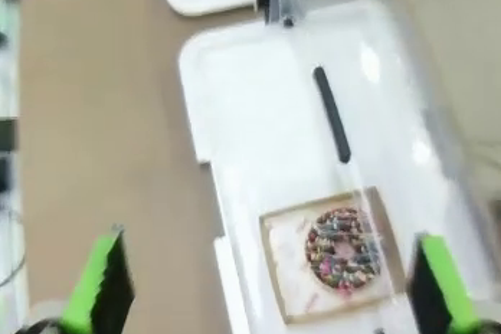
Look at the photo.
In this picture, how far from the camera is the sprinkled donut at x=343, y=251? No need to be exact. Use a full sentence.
Seen from the camera, the sprinkled donut at x=343, y=251 lies at a depth of 58cm.
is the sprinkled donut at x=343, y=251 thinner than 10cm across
Yes
